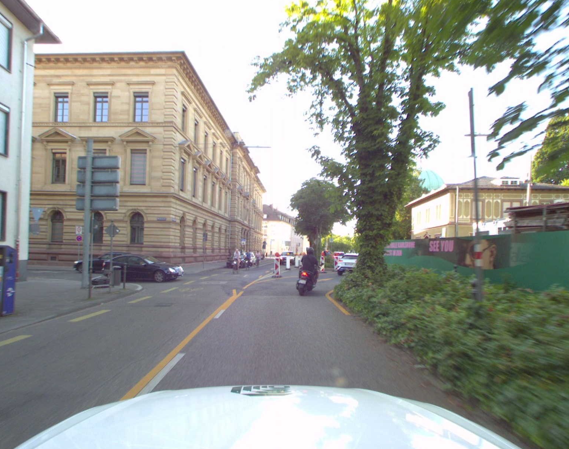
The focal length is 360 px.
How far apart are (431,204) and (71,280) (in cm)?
5061

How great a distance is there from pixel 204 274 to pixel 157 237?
249 inches

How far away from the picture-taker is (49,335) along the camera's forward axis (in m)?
6.50

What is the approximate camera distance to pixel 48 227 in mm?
27289

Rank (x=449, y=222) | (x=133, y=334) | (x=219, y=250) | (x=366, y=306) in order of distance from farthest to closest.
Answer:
1. (x=449, y=222)
2. (x=219, y=250)
3. (x=366, y=306)
4. (x=133, y=334)

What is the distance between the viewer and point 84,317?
27.3ft

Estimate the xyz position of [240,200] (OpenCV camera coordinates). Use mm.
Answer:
(-6663, -3353, 52769)

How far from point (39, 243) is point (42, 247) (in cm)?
38

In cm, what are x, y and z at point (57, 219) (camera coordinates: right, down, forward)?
(-1815, -36, 2740)

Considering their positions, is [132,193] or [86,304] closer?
[86,304]

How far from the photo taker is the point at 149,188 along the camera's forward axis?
1077 inches

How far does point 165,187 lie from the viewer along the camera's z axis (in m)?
27.4

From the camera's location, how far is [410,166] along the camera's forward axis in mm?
11072

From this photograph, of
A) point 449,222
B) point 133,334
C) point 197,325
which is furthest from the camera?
point 449,222

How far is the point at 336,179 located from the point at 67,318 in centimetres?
874

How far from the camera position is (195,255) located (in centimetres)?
3288

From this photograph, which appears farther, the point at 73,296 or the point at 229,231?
the point at 229,231

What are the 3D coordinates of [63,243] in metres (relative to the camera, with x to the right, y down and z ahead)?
(-17.40, 1.44, 26.80)

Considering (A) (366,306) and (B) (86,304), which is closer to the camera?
(A) (366,306)

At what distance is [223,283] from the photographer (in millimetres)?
16436

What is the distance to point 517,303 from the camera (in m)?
6.25

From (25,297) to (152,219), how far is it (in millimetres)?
16457

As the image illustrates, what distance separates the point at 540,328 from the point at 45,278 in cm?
2148
